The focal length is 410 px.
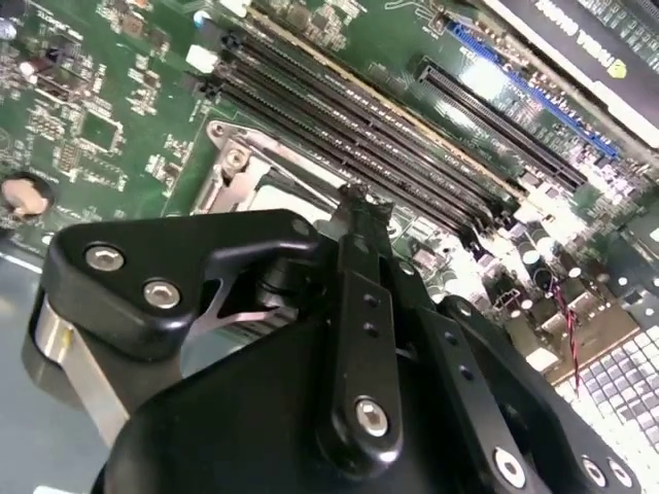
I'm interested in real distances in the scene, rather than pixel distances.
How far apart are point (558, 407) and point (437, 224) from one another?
0.383ft

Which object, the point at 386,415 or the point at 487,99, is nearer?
the point at 386,415

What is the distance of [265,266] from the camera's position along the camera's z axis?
0.104 metres

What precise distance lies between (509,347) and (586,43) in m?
0.075

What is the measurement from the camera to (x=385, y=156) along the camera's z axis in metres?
0.179

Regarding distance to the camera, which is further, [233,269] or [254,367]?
[233,269]

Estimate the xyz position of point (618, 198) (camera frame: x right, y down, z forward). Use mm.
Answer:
(137, -22, 191)

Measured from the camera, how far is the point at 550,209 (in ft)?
0.642

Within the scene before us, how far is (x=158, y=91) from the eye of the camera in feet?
0.555

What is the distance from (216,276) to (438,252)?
14.6 centimetres

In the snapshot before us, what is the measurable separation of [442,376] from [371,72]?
0.413ft

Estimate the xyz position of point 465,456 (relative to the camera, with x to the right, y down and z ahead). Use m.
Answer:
(0.022, 0.034, 0.065)

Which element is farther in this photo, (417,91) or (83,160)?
(83,160)

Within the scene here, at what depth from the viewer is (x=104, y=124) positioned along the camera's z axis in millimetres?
178

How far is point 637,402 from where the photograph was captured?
17.8 cm

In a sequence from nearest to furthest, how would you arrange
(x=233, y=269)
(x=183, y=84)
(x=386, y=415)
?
(x=386, y=415) → (x=233, y=269) → (x=183, y=84)

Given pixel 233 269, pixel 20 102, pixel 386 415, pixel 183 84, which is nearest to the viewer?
pixel 386 415

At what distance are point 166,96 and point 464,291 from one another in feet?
0.583

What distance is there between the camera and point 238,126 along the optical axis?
0.573 feet

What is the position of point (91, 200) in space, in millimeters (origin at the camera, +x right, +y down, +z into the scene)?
(-117, -22, 200)

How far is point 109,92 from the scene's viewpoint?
0.558 ft

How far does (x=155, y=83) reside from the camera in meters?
0.167

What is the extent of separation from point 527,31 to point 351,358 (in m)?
0.082
